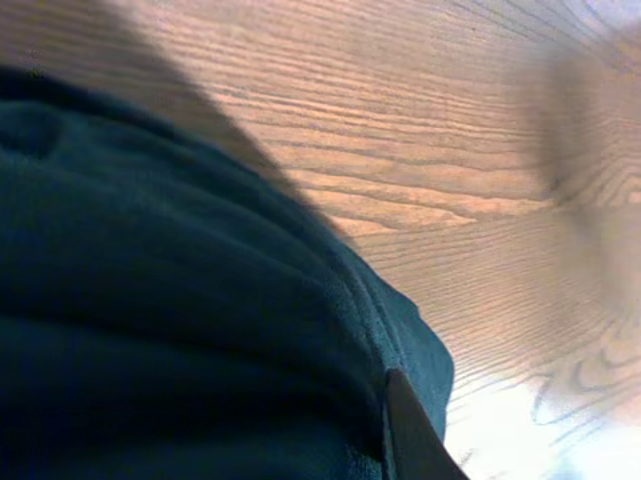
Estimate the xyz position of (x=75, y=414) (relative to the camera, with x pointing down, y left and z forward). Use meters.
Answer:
(0.067, 0.094, 0.171)

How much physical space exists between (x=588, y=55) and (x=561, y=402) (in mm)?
434

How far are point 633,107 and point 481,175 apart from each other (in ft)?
1.356

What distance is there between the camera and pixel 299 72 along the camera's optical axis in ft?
0.945

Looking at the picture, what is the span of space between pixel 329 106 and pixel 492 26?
23.2 centimetres

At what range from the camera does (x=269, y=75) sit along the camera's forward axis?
10.84 inches

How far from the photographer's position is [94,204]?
0.610ft

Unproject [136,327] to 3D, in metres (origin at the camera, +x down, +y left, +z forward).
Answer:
(0.036, 0.076, 0.184)

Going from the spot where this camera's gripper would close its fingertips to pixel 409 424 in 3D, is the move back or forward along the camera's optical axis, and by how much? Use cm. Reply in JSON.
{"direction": "back", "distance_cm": 2.8}

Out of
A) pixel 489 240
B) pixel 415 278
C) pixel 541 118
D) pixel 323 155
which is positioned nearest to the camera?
pixel 323 155

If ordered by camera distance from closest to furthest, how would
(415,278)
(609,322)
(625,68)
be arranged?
(415,278) → (609,322) → (625,68)

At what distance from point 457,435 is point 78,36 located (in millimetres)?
386

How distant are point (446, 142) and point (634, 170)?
431 millimetres

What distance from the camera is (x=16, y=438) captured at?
162mm

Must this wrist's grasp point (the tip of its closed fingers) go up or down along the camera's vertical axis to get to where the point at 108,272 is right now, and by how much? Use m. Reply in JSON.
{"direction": "up", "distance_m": 0.020}

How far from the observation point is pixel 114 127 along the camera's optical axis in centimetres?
22.2

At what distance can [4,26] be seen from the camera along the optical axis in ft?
0.662

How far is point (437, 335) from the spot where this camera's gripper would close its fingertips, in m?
0.280

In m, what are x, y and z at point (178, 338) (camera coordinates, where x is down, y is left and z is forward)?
(0.042, 0.060, 0.188)

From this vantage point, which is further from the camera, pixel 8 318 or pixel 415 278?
pixel 415 278

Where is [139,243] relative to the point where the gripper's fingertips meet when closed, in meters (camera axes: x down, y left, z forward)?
(-0.032, 0.081, 0.093)

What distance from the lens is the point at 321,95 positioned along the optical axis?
297 mm

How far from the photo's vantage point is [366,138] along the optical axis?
31.8 centimetres

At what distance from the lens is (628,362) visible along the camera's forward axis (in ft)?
1.883

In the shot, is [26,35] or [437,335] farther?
[437,335]

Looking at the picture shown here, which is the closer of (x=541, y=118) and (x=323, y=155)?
(x=323, y=155)

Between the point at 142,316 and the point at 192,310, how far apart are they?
2.0 centimetres
